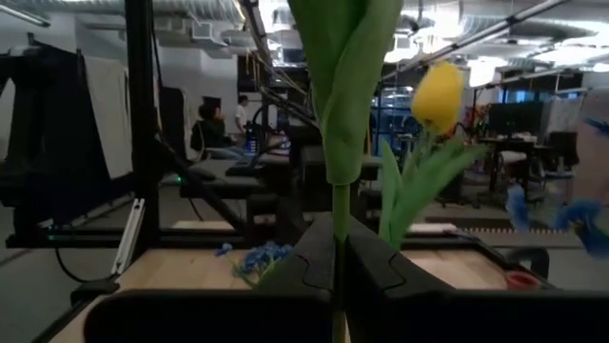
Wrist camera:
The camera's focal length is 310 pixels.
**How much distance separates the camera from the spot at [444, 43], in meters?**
About 4.64 m.

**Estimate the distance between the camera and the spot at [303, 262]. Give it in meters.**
About 0.07 m.

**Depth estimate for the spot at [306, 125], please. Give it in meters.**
About 0.44 m.

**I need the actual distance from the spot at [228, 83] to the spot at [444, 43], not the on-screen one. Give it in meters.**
About 3.43 m.

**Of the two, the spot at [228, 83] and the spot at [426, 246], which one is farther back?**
The spot at [228, 83].

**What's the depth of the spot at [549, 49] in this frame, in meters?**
About 4.56 m.

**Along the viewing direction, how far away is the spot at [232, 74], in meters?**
About 5.05 m.

